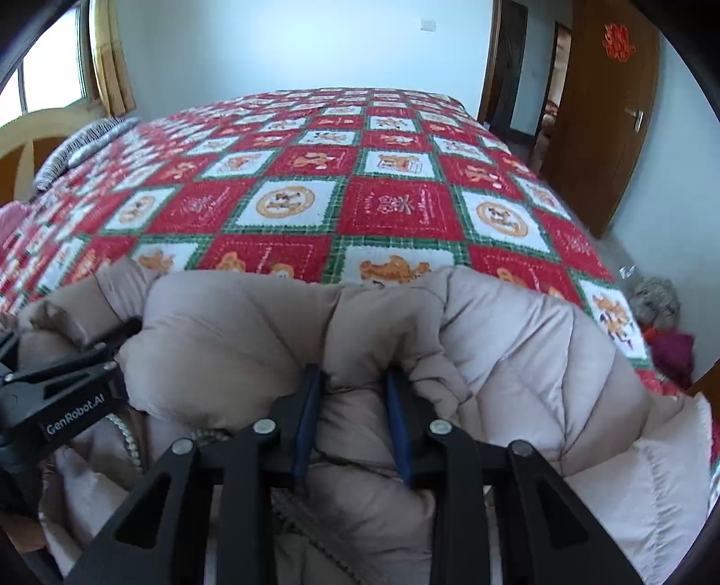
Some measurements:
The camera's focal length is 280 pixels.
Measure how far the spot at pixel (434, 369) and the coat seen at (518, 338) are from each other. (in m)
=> 0.043 m.
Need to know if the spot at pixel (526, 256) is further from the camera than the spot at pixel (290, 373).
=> Yes.
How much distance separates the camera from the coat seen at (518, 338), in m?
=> 0.107 m.
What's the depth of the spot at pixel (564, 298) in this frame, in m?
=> 0.153 m.
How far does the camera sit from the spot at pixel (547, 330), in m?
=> 0.104 m.
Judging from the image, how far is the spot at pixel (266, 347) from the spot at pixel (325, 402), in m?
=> 0.033 m.
